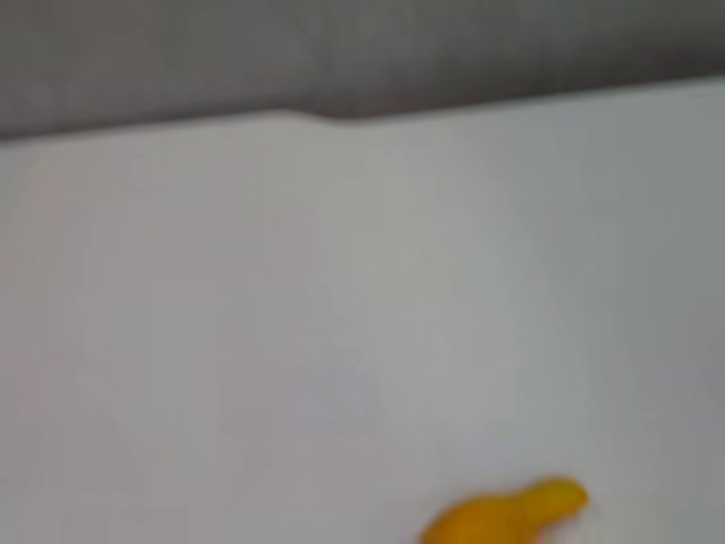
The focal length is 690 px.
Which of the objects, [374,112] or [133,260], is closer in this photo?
[133,260]

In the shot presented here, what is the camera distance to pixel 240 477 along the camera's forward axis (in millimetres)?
294

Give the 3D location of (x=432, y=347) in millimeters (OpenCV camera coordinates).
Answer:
(38, 36, 341)

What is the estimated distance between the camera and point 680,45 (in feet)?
1.74

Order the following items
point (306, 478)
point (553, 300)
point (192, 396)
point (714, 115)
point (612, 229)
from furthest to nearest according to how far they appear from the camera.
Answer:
1. point (714, 115)
2. point (612, 229)
3. point (553, 300)
4. point (192, 396)
5. point (306, 478)

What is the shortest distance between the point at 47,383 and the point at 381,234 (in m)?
0.19

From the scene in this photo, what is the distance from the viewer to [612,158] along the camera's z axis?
448 mm

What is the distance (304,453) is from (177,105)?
291mm

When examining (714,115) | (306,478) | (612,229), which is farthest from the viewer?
(714,115)

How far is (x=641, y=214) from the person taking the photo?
0.41 metres

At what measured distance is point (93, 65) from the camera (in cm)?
45.8

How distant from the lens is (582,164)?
0.44 m

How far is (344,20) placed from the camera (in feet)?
1.54

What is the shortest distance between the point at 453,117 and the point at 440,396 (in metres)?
0.24

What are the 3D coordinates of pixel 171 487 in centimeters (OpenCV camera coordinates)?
(-7.7, 9.0, 29.2)

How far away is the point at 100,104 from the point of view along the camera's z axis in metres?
0.48

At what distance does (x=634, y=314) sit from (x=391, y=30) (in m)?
0.26

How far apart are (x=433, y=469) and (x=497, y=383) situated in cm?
5.5

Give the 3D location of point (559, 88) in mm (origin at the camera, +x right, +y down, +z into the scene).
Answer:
(158, -145, 539)

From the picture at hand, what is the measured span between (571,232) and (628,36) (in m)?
0.21

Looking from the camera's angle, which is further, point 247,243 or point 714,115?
point 714,115

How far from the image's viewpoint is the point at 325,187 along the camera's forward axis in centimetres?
43.6
